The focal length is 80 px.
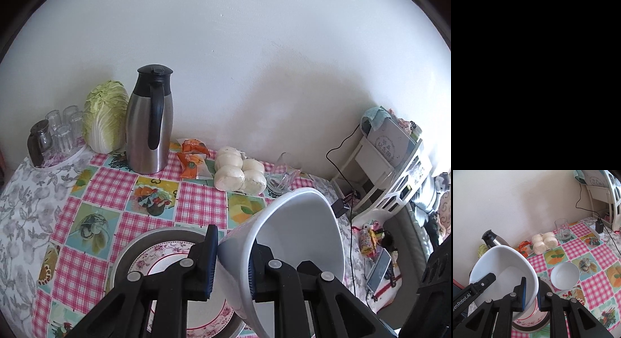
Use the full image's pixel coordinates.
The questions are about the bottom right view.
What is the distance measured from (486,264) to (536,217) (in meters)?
0.526

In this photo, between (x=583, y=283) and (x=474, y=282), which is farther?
(x=583, y=283)

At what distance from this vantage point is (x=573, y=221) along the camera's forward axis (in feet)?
1.960

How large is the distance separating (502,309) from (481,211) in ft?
2.070

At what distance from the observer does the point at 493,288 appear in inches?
5.29

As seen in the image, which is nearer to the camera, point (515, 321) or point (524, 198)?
point (515, 321)

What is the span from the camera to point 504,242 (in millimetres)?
470

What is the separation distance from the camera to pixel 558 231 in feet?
1.464

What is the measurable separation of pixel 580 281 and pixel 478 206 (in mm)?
758

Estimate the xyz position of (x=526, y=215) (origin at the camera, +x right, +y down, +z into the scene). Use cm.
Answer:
(-7.4, -27.9, 51.9)

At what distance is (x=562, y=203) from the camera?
19.24 inches

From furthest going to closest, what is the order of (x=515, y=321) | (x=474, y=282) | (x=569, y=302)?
1. (x=515, y=321)
2. (x=474, y=282)
3. (x=569, y=302)

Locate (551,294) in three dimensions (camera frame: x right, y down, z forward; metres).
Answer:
(0.017, 0.043, 0.077)

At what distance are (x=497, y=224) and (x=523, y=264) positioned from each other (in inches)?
21.50

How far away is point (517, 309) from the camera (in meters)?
0.059

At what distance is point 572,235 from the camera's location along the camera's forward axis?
1.572 ft

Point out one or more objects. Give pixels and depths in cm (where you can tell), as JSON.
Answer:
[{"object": "smaller white bowl", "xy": [565, 275], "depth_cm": 30.1}, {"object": "glass mug", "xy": [563, 229]}, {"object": "plate", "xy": [529, 320], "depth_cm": 21.5}]

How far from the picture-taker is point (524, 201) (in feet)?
1.478
